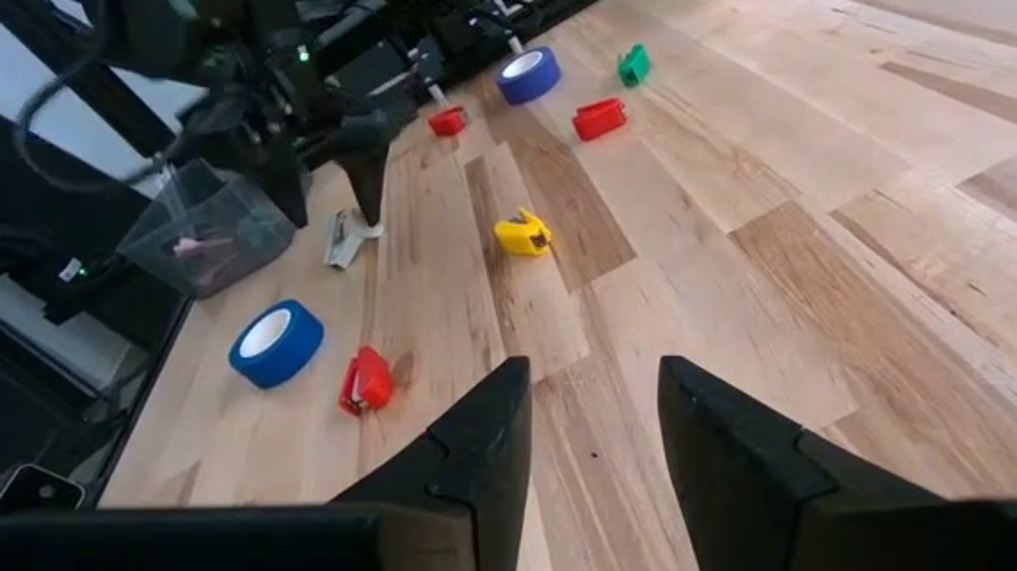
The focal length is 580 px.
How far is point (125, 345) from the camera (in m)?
2.993
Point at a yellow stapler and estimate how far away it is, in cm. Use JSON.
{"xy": [523, 233], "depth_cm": 35.7}
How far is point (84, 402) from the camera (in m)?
2.717
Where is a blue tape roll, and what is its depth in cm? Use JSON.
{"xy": [278, 340], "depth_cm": 38.6}
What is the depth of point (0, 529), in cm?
3.5
